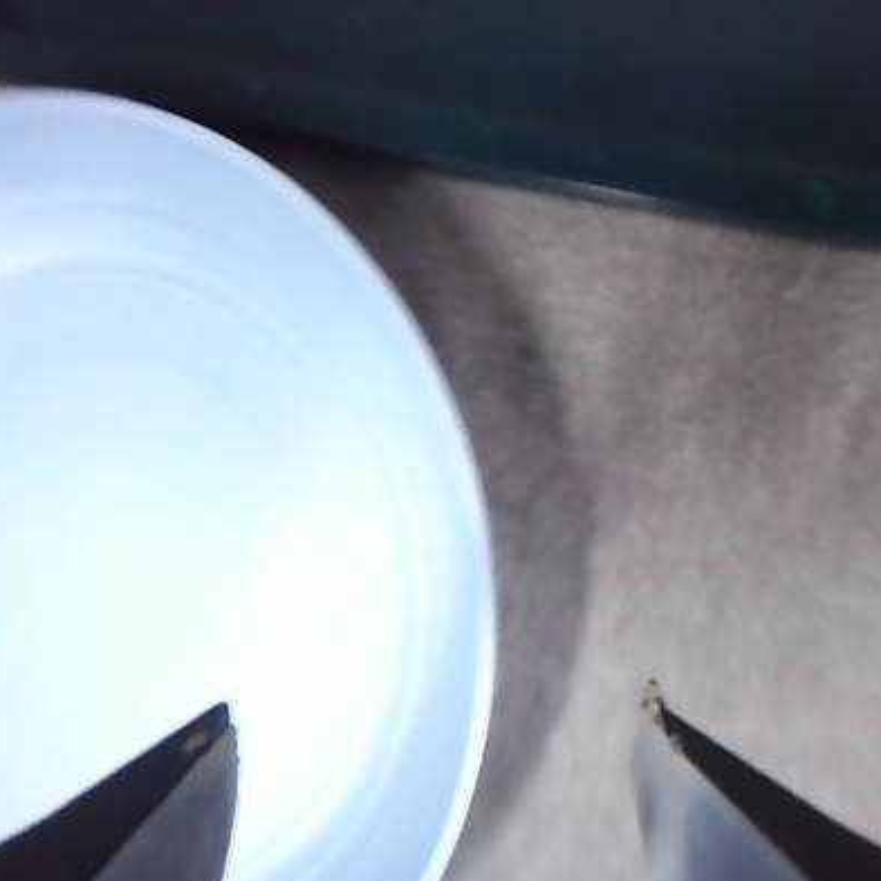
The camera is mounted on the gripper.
can u tell if the blue plate at x=39, y=539 is left or right of gripper
Answer:
left
can u tell if the dark tray at x=599, y=88 is left or right of gripper
Answer:
right
What's the gripper-frame vertical offset between the gripper's line and the dark tray at x=599, y=88? [mm] Digits only. Positive means up.
Answer:
+81
